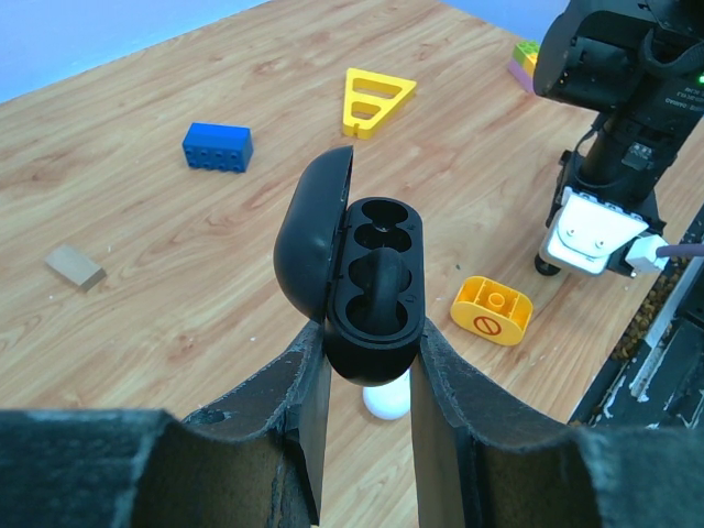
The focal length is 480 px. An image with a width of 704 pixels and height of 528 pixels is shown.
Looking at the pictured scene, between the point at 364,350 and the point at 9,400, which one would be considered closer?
the point at 364,350

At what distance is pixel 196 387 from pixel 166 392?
0.022 metres

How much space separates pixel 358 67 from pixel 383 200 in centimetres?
58.6

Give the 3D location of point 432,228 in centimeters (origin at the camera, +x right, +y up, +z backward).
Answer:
(8.4, 3.7, -48.8)

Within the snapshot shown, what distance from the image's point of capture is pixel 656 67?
0.284 meters

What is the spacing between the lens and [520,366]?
0.394m

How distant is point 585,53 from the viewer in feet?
0.961

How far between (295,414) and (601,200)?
1.122ft

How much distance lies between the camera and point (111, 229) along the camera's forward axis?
1.558 feet

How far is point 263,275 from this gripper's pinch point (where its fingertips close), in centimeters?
31.0

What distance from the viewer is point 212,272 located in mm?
447

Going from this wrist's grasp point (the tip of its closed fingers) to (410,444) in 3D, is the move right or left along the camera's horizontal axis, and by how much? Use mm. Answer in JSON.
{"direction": "right", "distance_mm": 38}

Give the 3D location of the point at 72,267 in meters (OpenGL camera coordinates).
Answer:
(-0.247, -0.004, -0.431)

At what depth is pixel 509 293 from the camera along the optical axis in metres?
0.392

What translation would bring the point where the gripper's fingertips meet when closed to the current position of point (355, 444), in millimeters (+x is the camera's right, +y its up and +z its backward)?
(-3, -116, -203)

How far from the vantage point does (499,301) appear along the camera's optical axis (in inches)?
15.34

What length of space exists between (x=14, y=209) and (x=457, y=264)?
0.442 meters

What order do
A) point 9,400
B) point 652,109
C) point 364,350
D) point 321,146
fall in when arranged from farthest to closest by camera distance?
1. point 321,146
2. point 9,400
3. point 652,109
4. point 364,350

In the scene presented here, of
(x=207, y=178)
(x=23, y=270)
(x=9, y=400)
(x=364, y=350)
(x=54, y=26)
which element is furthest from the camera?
(x=54, y=26)

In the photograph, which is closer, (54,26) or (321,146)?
(321,146)

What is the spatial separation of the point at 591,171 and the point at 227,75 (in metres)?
0.490

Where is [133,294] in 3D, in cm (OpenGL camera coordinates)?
(-19.3, -2.7, -43.0)

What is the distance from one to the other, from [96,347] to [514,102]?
56.9 centimetres

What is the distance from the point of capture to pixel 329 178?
0.408ft

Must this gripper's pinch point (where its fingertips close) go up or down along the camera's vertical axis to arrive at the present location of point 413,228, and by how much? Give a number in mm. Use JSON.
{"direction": "up", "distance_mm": 29}

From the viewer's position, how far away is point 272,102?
61.3cm

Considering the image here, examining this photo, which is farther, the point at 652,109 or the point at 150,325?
the point at 150,325
